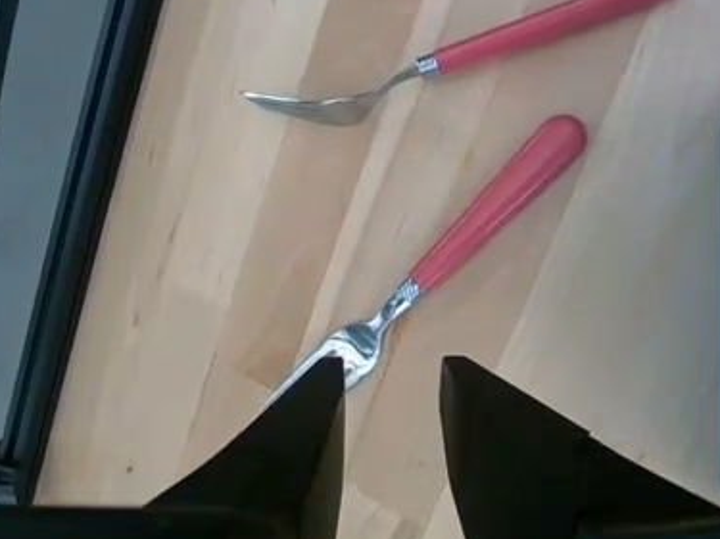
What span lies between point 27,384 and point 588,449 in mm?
390

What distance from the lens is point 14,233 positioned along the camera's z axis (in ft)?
5.10

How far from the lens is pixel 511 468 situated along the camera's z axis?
0.07 meters

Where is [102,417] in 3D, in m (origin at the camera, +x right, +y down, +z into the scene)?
(-0.159, 0.091, 0.375)

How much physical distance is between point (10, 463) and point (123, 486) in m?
0.08

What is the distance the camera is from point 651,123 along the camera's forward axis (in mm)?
255

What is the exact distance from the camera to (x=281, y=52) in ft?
1.03

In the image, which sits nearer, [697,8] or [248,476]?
[248,476]

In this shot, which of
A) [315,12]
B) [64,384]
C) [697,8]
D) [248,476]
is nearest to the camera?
[248,476]

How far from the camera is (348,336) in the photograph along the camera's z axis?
30.8 cm

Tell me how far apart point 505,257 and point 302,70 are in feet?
0.45

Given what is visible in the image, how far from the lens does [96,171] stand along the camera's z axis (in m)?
0.35

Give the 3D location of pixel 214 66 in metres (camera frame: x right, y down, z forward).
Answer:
(-0.079, -0.109, 0.330)

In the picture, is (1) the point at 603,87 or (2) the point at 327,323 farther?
(2) the point at 327,323

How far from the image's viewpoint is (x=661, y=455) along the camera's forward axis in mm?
261

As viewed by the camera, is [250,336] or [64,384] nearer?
[250,336]

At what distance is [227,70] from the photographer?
32.7cm

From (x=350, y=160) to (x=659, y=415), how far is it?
0.18 m

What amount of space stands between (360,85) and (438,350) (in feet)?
0.43

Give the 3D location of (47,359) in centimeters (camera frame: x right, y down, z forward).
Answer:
(-19.3, 5.6, 37.3)

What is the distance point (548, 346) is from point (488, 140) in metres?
0.09

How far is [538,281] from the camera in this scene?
27.5 centimetres

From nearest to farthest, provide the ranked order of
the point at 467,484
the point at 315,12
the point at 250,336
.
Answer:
1. the point at 467,484
2. the point at 315,12
3. the point at 250,336
